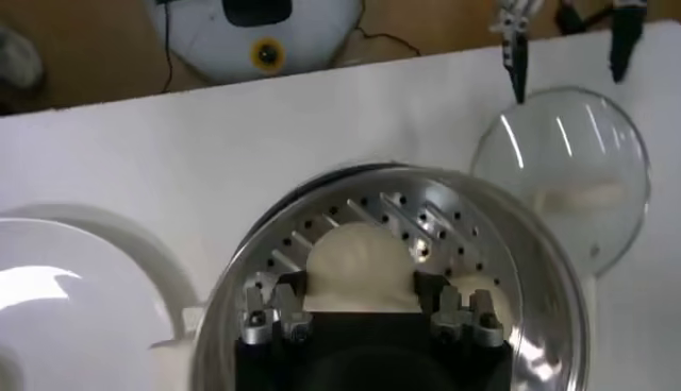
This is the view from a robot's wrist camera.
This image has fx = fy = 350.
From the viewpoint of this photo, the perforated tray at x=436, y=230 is 12.5 inches away.
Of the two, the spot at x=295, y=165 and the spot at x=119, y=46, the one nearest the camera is the spot at x=295, y=165.
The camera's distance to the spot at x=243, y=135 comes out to 16.7 inches.
